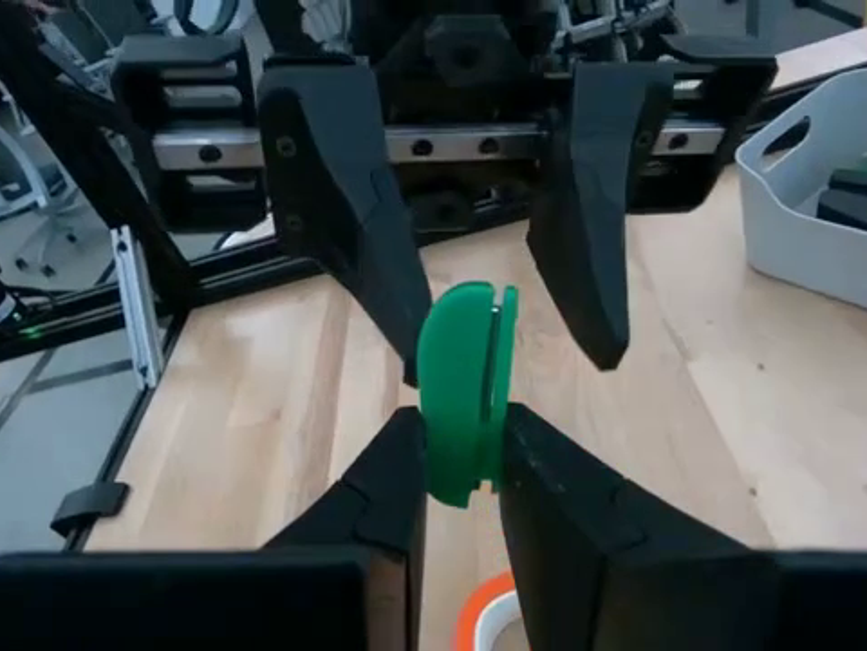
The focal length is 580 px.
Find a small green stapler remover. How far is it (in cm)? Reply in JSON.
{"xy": [457, 391], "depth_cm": 9.9}
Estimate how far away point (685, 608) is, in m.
0.04
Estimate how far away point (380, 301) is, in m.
0.14
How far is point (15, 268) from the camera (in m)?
3.10
